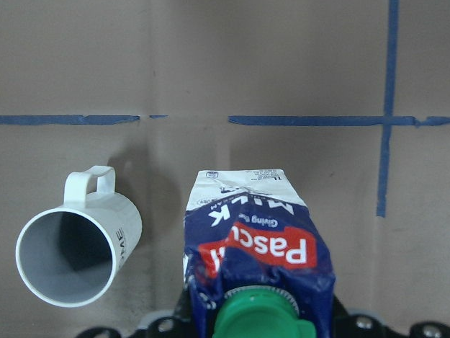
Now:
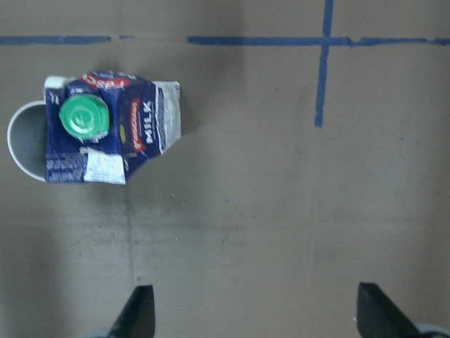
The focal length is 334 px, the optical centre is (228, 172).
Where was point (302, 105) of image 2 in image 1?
[361, 192]
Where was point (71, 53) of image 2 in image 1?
[92, 135]
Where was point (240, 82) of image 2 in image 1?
[289, 166]
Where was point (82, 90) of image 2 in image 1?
moved
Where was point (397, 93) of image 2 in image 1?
out of view
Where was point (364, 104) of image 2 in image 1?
[433, 190]
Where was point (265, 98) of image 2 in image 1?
[318, 184]
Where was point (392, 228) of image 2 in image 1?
out of view
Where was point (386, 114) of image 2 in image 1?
out of view
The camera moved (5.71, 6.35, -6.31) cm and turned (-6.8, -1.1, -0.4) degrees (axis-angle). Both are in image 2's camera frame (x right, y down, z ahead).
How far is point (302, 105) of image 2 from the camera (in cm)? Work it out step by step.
In image 1: (361, 192)
Lens distortion: small
With the camera's turn undone = (361, 192) rotated by (6.8, 1.1, 0.4) degrees = (368, 153)
Shift in x = 368 - 302 = 66 px
Pixels from centre = 368 - 228 = 140 px
Depth = (focal length * move right - pixels from centre * move ahead) / shift = (334 * 5.71 - 140 * (-6.31)) / 66 = (1907.14 - (-883.4)) / 66 = 2790.54 / 66 = 42.3 cm
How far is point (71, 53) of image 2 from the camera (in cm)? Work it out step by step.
In image 1: (92, 135)
Lens distortion: small
With the camera's turn undone = (92, 135) rotated by (6.8, 1.1, 0.4) degrees = (97, 94)
Shift in y = 94 - 53 = 41 px
Pixels from centre = 94 - 172 = -78 px
Depth = (focal length * move down - pixels from centre * move ahead) / shift = (334 * 6.35 - (-78) * (-6.31)) / 41 = (2120.9 - 492.18) / 41 = 1628.72 / 41 = 39.7 cm
